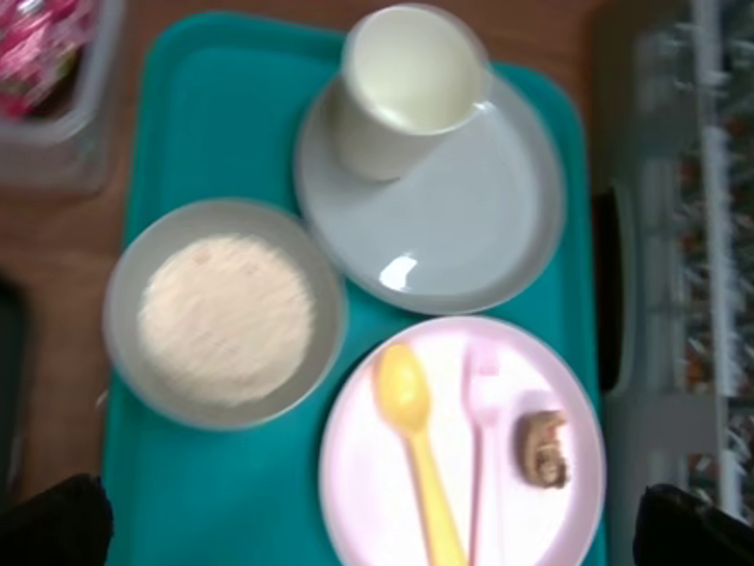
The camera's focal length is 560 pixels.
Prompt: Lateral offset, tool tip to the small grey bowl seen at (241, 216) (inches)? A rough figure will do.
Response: Left by 3in

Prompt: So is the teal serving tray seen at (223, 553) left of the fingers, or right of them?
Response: Left

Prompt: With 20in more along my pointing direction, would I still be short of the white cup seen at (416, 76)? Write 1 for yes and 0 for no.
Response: 0

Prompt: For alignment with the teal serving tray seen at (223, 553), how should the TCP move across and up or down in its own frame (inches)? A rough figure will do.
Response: Left by 3in, then down by 7in

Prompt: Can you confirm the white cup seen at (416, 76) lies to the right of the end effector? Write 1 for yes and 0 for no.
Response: 1

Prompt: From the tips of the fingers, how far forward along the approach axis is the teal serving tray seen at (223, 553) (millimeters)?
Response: Approximately 147mm

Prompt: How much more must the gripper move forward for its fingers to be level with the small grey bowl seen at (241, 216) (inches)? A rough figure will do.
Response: Approximately 9in

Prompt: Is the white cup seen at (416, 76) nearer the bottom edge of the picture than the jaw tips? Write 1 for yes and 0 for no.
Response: 0

